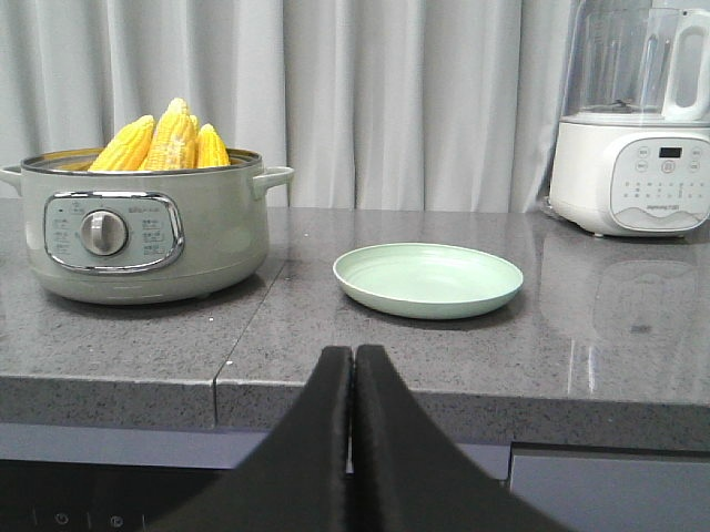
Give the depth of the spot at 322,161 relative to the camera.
Its depth is about 1014 millimeters.
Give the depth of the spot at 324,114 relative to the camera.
Its depth is about 986 millimeters.
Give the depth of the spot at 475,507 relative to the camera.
Its depth is about 64 millimeters.
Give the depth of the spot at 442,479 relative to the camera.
Its depth is about 70 millimeters.
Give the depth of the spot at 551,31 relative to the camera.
Its depth is about 922 millimeters.
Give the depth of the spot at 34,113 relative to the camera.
Its depth is about 1029 millimeters.
